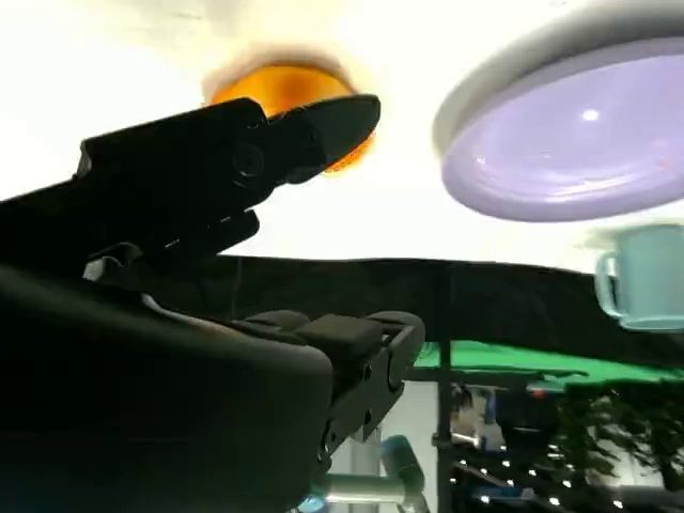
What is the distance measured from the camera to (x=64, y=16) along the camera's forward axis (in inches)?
8.21

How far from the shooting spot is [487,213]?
13.58 inches

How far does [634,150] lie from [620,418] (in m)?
4.353

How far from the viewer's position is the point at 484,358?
88.6 centimetres

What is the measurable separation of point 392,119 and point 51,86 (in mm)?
212

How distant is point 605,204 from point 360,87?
227 mm

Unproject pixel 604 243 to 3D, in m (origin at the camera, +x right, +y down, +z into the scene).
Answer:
(0.293, -0.020, 0.465)

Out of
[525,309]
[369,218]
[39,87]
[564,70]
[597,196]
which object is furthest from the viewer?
[525,309]

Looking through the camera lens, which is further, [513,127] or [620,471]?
[620,471]

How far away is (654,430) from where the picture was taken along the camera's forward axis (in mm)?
3546

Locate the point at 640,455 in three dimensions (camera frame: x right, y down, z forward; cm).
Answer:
(255.3, 167.5, 354.9)

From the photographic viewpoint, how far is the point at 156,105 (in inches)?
10.46

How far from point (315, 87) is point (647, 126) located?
211 millimetres

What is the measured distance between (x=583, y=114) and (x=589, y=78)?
0.113ft

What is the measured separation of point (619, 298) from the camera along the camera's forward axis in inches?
16.95

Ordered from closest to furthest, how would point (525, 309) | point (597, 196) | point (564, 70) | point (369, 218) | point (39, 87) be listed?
point (564, 70), point (39, 87), point (597, 196), point (369, 218), point (525, 309)

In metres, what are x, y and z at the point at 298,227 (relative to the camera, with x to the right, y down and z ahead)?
(-0.046, -0.036, 0.447)

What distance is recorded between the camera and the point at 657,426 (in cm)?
354.0

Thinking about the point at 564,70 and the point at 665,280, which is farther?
the point at 665,280

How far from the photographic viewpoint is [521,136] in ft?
0.912

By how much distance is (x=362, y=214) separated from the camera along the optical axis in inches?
16.18

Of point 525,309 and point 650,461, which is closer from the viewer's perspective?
point 525,309

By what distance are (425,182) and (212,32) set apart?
197mm
